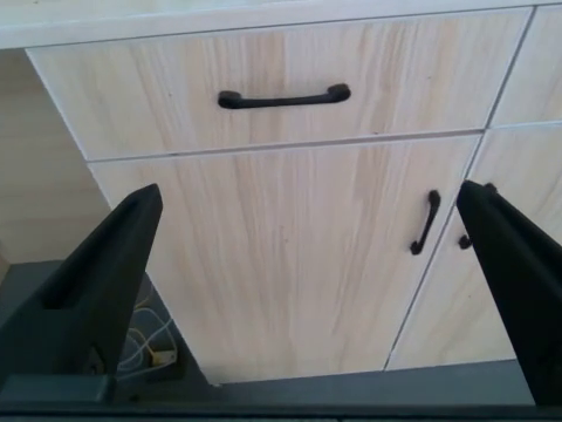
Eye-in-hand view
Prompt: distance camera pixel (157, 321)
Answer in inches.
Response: about 45.8 in

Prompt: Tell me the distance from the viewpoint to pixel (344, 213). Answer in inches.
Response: about 22.9 in

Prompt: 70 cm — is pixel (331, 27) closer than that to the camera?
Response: yes

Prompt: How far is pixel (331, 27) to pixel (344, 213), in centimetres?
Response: about 29.4 cm

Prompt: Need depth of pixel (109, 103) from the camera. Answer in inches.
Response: about 15.4 in

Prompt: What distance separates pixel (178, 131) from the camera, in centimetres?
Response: about 42.8 cm

